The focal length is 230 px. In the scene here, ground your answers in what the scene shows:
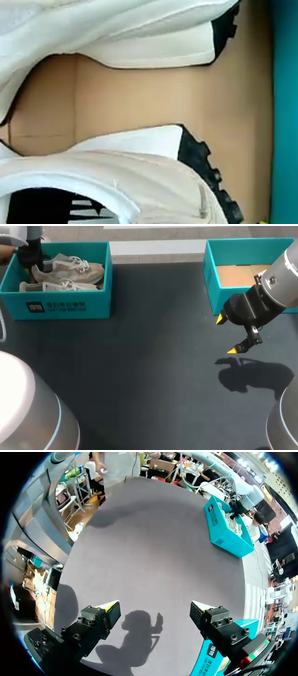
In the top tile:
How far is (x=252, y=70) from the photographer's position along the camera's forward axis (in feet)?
0.503

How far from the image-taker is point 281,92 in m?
0.139

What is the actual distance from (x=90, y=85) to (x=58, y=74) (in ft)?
0.095

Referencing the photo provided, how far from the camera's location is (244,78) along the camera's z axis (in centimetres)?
15.4

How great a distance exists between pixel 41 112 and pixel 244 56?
158 millimetres

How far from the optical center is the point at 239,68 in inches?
6.07

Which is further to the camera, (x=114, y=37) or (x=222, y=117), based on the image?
(x=222, y=117)

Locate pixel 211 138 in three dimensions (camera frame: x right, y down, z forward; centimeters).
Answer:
(4.3, 1.8, 15.4)

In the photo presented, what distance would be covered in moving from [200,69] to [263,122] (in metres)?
0.060

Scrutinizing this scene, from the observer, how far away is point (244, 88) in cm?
15.4

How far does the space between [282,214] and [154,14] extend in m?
0.148

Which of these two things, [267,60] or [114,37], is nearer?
[114,37]

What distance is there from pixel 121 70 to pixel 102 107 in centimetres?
2.8

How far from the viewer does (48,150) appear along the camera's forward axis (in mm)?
164

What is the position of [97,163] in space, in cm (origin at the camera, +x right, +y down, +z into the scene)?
(-1.9, 1.8, 8.2)

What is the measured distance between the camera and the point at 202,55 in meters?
0.142

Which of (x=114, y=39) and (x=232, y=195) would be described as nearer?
(x=114, y=39)

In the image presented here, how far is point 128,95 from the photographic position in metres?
0.160

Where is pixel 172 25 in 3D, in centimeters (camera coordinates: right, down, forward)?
(0.9, -4.1, 10.6)

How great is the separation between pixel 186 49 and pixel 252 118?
69 millimetres

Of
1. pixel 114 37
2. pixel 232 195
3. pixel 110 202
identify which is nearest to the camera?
pixel 110 202

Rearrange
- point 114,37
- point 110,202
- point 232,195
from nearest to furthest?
point 110,202
point 114,37
point 232,195

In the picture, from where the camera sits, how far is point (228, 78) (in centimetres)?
15.5
